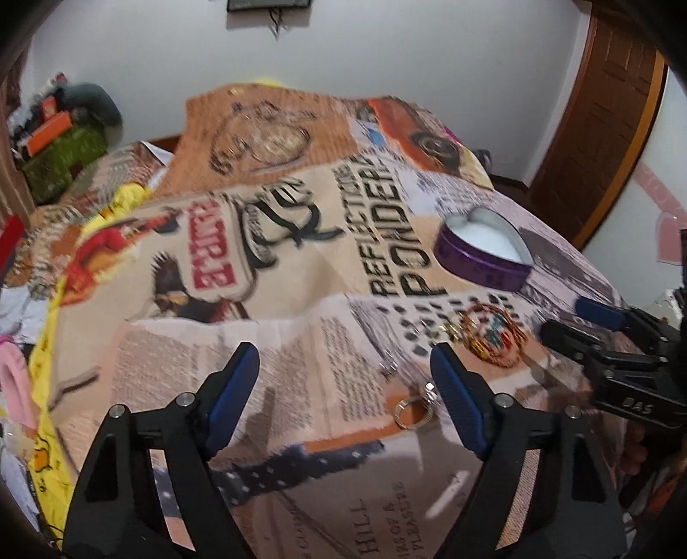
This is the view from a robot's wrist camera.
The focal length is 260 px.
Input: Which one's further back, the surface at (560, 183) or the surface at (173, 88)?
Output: the surface at (560, 183)
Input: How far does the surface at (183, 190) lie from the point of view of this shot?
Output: 39.6 centimeters
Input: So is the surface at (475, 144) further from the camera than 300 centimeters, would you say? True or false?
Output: false
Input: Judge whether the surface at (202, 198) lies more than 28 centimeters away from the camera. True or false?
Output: true
